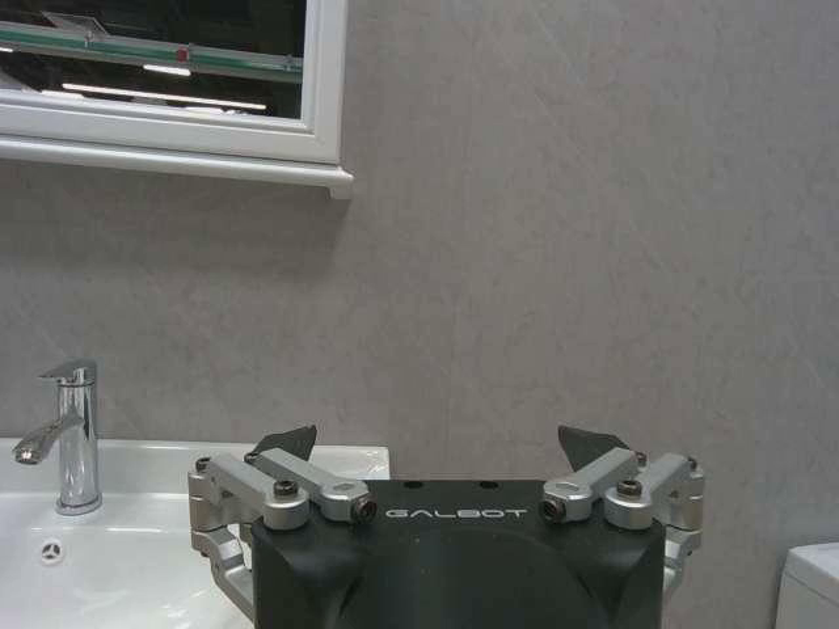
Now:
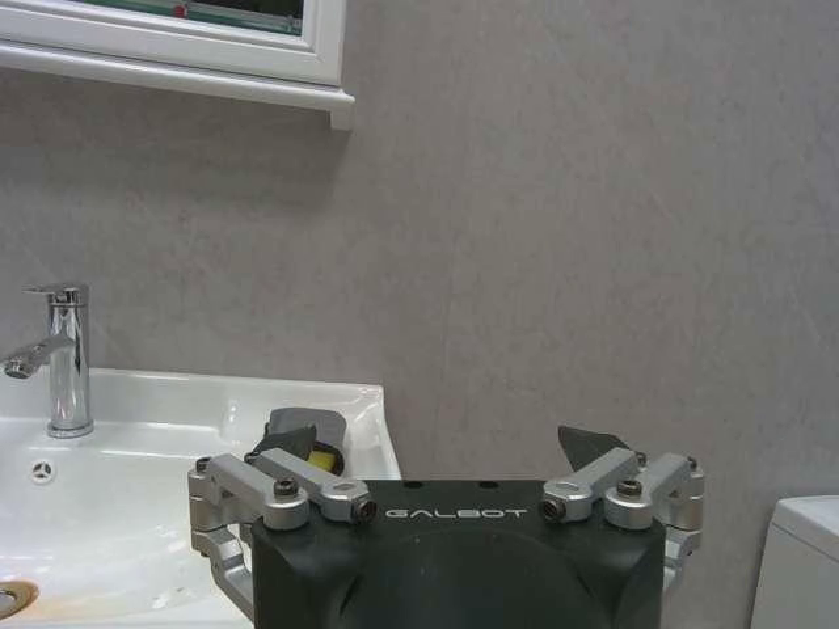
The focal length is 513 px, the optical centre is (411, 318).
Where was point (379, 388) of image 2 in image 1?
[384, 450]
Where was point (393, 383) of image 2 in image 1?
[398, 444]
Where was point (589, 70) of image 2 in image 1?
[580, 132]
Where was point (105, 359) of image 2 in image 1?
[114, 431]
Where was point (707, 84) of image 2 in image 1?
[696, 141]
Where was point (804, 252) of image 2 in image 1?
[801, 299]
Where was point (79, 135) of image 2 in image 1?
[87, 214]
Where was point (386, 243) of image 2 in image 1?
[387, 306]
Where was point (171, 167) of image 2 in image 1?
[176, 241]
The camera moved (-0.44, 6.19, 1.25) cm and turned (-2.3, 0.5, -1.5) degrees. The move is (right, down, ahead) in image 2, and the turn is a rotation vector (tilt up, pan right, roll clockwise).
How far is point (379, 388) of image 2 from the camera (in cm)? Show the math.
In image 1: (384, 450)
Lens distortion: small
With the camera's turn undone = (384, 450) rotated by (2.3, -0.5, 1.5) degrees = (377, 428)
Disparity in y = 428 − 388 = 40 px
Pixels from centre = 428 − 318 = 110 px
Depth = (focal length × move down − pixels from centre × move ahead) ÷ disparity = (513 × 6.19 − 110 × 1.25) ÷ 40 = (3175.47 − 137.5) ÷ 40 = 3037.97 ÷ 40 = 75.9 cm
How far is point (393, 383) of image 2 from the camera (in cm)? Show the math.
In image 1: (398, 444)
Lens distortion: small
With the camera's turn undone = (398, 444) rotated by (2.3, -0.5, 1.5) degrees = (391, 422)
Disparity in y = 422 − 383 = 39 px
Pixels from centre = 422 − 318 = 104 px
Depth = (focal length × move down − pixels from centre × move ahead) ÷ disparity = (513 × 6.19 − 104 × 1.25) ÷ 39 = (3175.47 − 130) ÷ 39 = 3045.47 ÷ 39 = 78.1 cm
